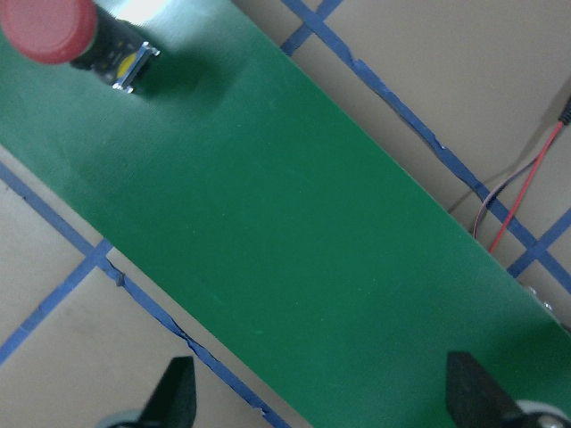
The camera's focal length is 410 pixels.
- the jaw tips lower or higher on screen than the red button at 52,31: Lower
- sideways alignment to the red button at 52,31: Left 0.113 m
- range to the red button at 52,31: 0.177 m
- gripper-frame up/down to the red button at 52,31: Up 0.133 m
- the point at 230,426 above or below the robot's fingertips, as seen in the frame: Below
